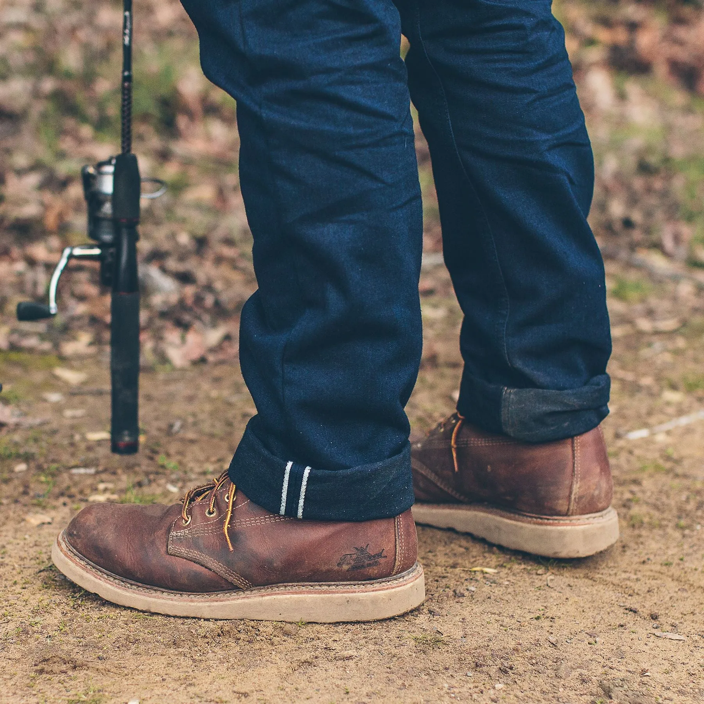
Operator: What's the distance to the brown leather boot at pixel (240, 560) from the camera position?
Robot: 102 cm
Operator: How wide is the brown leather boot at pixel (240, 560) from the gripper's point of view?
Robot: 12 cm
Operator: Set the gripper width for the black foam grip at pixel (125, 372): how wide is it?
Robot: 3 cm
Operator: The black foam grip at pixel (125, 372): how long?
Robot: 17 cm
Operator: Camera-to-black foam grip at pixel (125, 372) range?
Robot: 132 cm
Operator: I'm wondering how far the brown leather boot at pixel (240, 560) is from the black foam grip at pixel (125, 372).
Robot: 36 cm
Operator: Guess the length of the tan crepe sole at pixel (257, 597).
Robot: 30 cm
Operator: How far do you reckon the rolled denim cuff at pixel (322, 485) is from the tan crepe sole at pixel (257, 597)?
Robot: 12 cm
